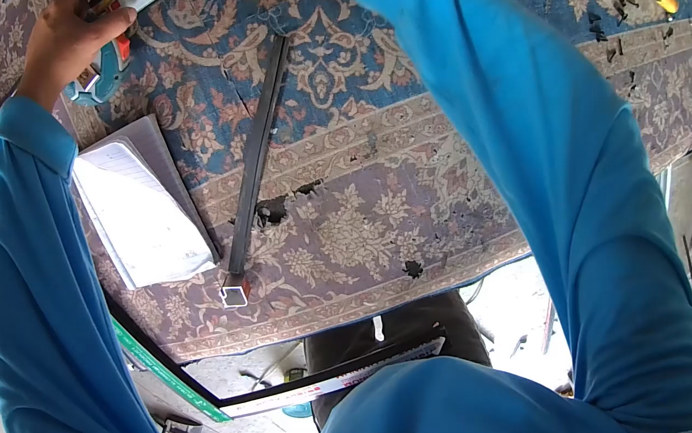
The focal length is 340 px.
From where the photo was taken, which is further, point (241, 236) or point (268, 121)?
point (241, 236)

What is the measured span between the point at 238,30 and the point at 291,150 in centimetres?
13.6

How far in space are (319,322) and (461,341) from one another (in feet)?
0.790

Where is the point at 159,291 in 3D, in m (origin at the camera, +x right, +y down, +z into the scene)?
(-0.258, 0.108, 0.414)

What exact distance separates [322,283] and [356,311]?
65 millimetres

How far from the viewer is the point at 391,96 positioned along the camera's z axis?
1.073 ft

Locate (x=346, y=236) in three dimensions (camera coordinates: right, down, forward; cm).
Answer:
(0.1, 2.3, 39.3)

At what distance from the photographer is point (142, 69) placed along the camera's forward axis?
29.1 cm

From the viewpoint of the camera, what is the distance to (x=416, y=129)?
0.344 metres

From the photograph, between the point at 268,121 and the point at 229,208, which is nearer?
the point at 268,121

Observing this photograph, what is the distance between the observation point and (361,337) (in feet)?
2.068

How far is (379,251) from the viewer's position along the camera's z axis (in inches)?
15.84

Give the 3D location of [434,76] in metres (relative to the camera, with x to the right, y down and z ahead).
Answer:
(0.067, -0.105, 0.236)

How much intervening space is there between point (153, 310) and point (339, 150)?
1.159 ft

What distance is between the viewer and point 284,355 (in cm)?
152.4

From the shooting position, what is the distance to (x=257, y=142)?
1.085 ft

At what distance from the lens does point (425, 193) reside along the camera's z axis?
376mm

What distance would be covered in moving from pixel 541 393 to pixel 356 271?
0.263 m

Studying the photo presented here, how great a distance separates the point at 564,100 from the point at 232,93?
0.967ft

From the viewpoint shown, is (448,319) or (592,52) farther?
(448,319)

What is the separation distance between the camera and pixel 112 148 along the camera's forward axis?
0.274 meters
